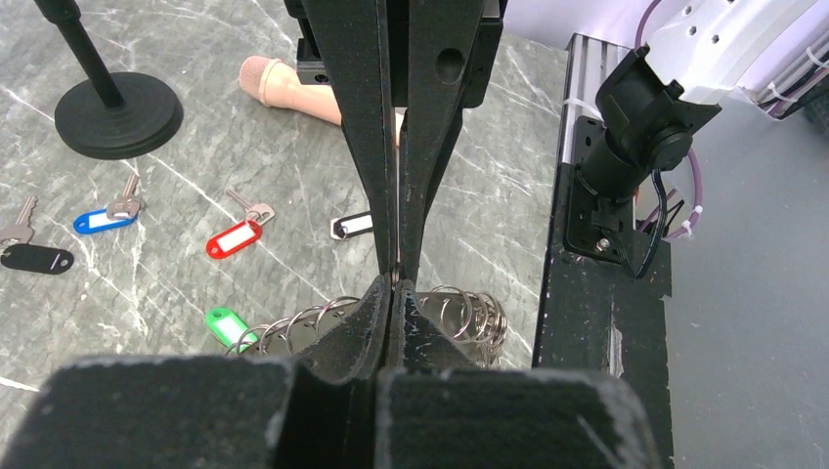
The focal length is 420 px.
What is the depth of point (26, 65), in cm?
44.4
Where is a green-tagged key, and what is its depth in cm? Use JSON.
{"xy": [226, 324], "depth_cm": 32.9}
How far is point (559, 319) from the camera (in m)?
0.381
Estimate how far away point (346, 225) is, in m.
0.396
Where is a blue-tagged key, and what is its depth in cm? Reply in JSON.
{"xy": [93, 222], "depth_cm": 36.0}
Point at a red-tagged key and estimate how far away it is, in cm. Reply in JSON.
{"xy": [226, 243], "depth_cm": 36.8}
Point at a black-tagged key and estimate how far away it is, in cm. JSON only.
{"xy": [29, 258], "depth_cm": 33.5}
